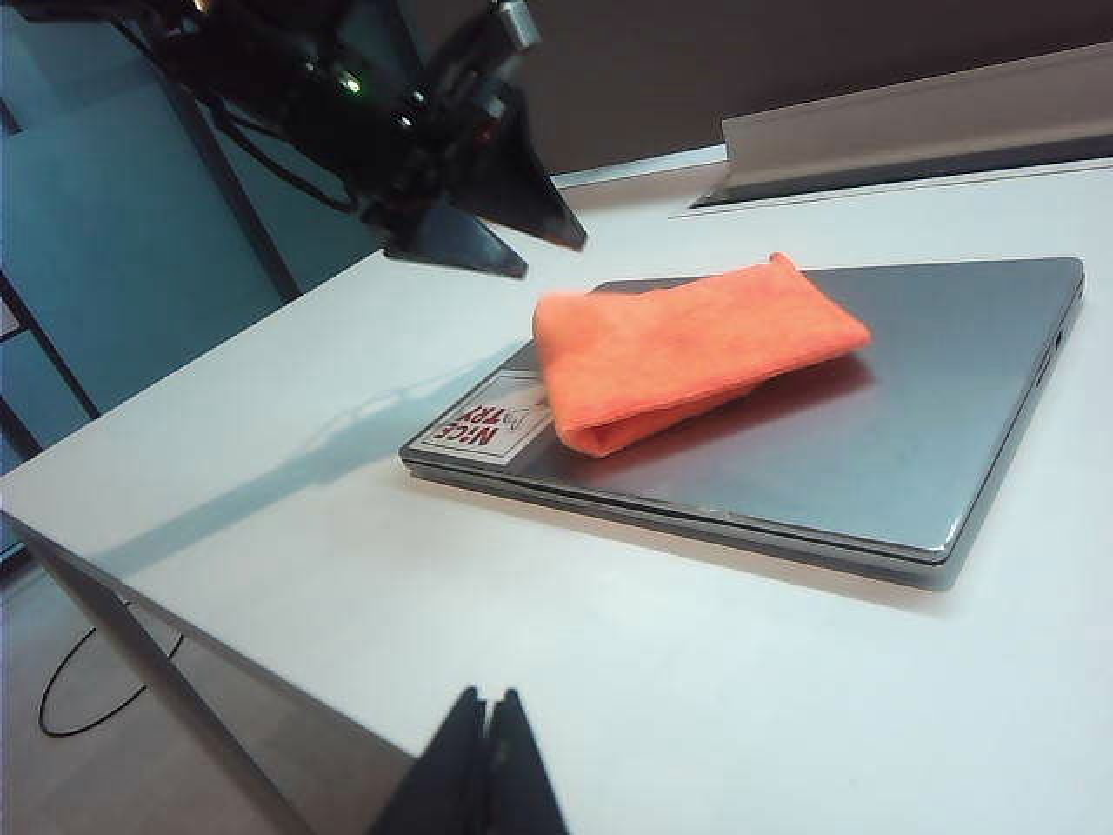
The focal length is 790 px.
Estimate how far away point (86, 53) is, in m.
2.503
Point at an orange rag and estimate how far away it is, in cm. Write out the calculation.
Pixel: (639, 364)
Endpoints: (544, 383), (844, 311)
Size in the image = sqrt((844 - 544)^2 + (383 - 311)^2) = 309 px
Physical size ≈ 15.7 cm
Depth = focal length * physical size / size in the image = 790 * 15.7 / 309 = 40.1 cm
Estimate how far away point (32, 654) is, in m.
2.122
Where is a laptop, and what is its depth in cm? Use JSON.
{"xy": [863, 461], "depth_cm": 32.7}
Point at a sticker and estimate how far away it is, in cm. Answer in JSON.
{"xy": [505, 416], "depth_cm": 47.6}
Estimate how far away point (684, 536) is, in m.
0.355
